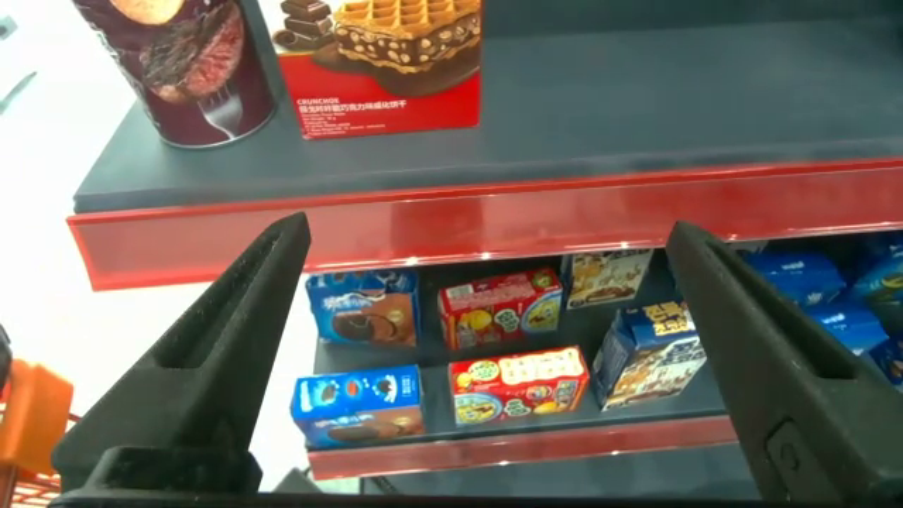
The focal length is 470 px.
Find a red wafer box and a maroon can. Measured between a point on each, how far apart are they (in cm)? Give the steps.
Red wafer box: pixel (518, 385), depth ≈ 40.6 cm
Maroon can: pixel (179, 44), depth ≈ 18.5 cm
Difference in the image plane ≈ 26.0 cm
Depth difference = 40.6 - 18.5 = 22.1 cm
Total distance = sqrt(difference in the image plane^2 + depth difference^2) = sqrt(26.0^2 + 22.1^2) = 34.1 cm
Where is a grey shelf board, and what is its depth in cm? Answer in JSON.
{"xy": [622, 96], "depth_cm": 23.9}
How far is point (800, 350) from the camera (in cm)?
8.6
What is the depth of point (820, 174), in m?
0.212
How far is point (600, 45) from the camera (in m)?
0.269
